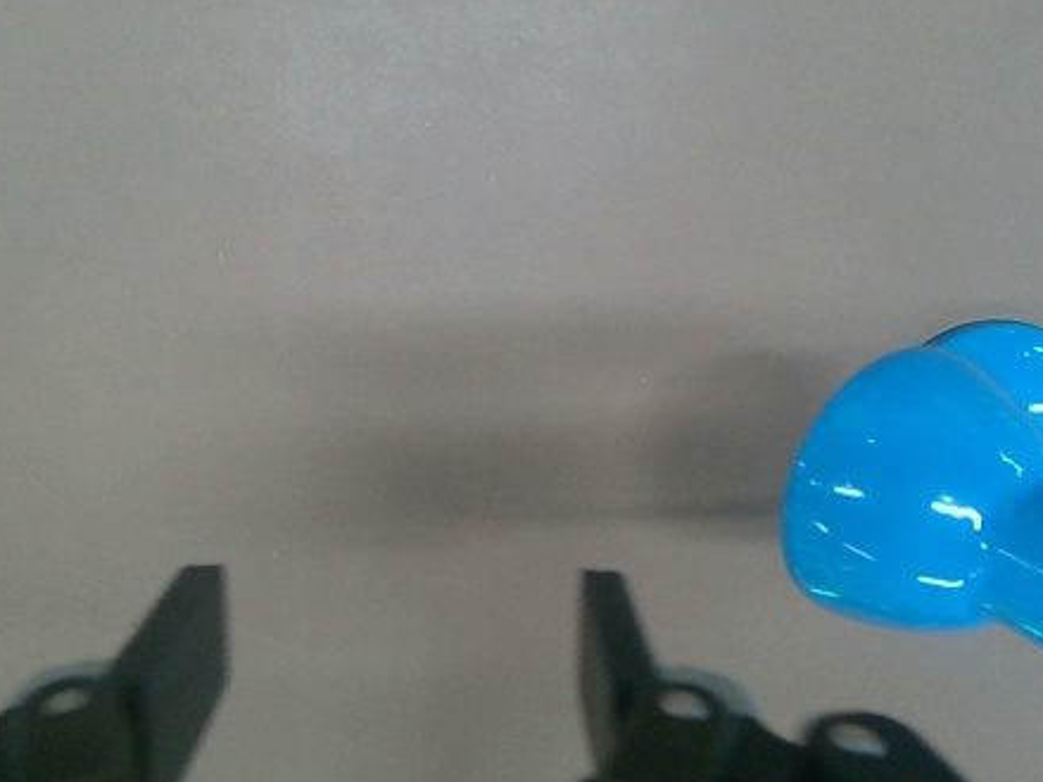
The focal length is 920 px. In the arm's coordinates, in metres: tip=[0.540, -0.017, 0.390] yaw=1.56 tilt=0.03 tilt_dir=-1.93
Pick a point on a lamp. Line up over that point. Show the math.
Lamp: at (942, 507)
Spot straight below the gripper: (464, 309)
Gap right in the image ≈ 0.173 m
Gap up in the image ≈ -0.039 m
Image right, in the arm's axes = (cos(yaw), sin(yaw)) = (cos(1.56), sin(1.56)) = (0.011, 1.000)
Image up, in the arm's axes = (-sin(yaw), cos(yaw)) = (-1.000, 0.011)
Move = gap right × image right + gap up × image up = 0.173 × (0.011, 1.000) + (-0.039) × (-1.000, 0.011) = (0.041, 0.173) m
Target = tip + move = (0.540, -0.017) + (0.041, 0.173) = (0.581, 0.156) m
Length of the move = √(0.041² + 0.173²) = 0.178 m
Already lined up (within 0.02 m)? 0.178 ≥ 0.02, so no
